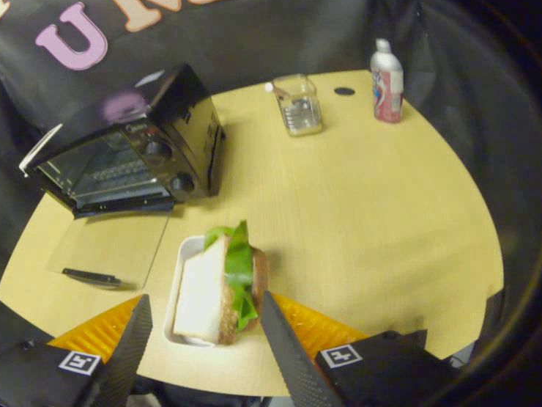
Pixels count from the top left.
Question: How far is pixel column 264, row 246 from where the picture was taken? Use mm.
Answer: The camera is 317 millimetres from pixel column 264, row 246.

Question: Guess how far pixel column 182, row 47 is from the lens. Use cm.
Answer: That's 51.7 centimetres.

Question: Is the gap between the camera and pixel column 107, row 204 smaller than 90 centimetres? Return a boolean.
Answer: True

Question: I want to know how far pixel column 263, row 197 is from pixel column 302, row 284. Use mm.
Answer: Roughly 165 millimetres.

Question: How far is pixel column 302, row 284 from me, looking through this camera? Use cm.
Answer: 27.2 centimetres or so.

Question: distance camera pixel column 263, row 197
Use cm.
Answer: Pixel column 263, row 197 sits about 37.2 centimetres away.

